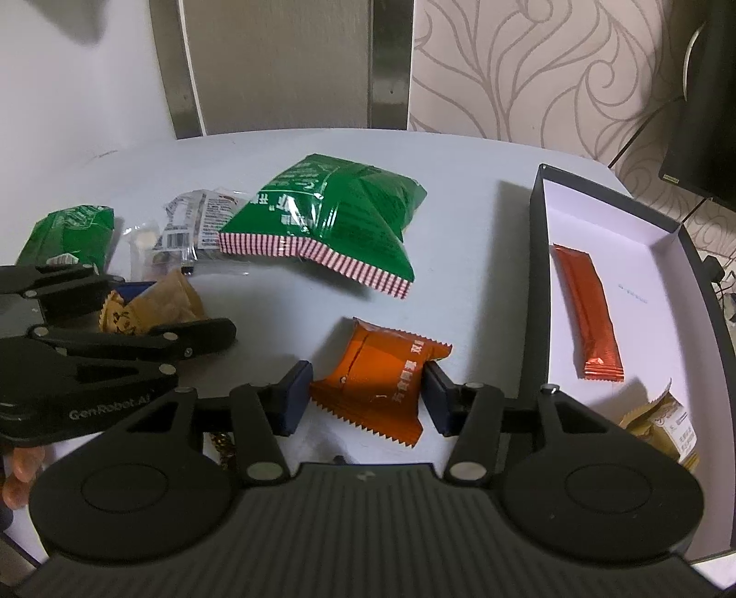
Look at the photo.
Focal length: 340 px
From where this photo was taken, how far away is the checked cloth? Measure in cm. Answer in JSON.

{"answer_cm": null}

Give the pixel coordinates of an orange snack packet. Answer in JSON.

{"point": [381, 373]}

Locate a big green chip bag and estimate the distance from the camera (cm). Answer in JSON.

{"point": [335, 221], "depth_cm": 17.7}

